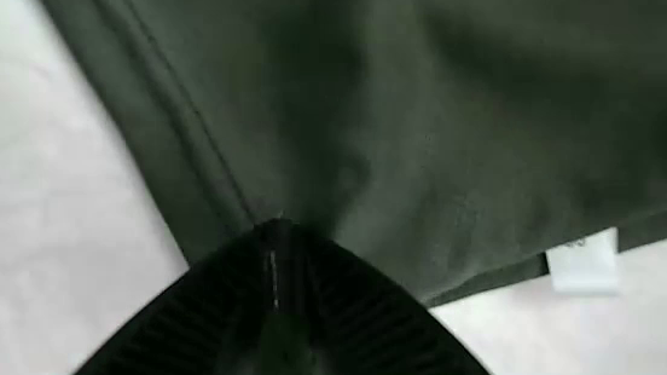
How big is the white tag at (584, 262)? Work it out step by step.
Actual size ≈ 1.7 cm
Opposite edges: (548, 265), (616, 261)
Size in pixels = √((616 − 548)² + (265 − 261)²) = 68 px
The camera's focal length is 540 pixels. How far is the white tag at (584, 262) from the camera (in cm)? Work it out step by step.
Distance = focal length × actual size / size in pixels = 540 × 1.7 / 68 = 13.5 cm
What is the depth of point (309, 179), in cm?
13.4
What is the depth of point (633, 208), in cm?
13.2
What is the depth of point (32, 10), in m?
0.136
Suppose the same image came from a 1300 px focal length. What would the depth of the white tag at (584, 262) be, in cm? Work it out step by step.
Distance = focal length × actual size / size in pixels = 1300 × 1.7 / 68 = 32.5 cm
